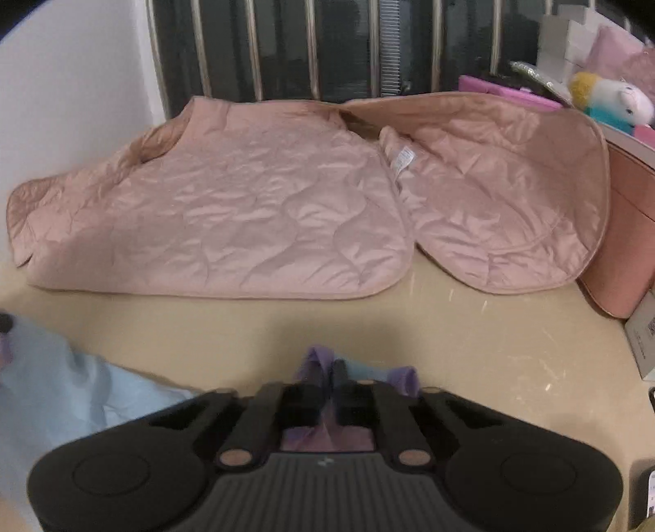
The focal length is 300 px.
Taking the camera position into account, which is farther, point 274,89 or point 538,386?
point 274,89

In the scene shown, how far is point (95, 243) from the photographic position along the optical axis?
0.942 ft

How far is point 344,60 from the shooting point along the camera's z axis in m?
0.534

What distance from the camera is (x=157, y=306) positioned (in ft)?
0.719

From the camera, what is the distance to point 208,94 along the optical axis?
0.582 meters

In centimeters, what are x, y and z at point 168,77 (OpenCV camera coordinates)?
(-41.3, -56.9, 55.9)

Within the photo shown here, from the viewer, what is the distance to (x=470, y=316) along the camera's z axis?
0.198 meters

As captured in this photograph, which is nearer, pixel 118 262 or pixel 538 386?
pixel 538 386

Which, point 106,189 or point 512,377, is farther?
point 106,189

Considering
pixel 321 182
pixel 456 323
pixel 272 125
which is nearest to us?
pixel 456 323

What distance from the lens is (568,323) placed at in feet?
0.608

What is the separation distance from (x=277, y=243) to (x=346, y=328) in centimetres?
10.4

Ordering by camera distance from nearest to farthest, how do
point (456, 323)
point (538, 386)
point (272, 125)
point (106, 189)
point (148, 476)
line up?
1. point (148, 476)
2. point (538, 386)
3. point (456, 323)
4. point (106, 189)
5. point (272, 125)

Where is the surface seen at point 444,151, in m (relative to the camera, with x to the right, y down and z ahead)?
(0.174, -0.215, 0.393)

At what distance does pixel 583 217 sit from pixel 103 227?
53.3 cm

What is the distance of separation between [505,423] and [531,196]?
0.974 feet

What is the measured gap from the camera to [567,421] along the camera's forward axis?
0.134 metres

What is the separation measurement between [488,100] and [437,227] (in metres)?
0.235

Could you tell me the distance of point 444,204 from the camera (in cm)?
29.0

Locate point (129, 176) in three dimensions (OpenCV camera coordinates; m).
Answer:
(-0.359, -0.217, 0.436)

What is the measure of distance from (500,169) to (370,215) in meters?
0.194

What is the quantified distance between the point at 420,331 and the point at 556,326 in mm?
115

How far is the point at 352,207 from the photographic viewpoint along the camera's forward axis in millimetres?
292
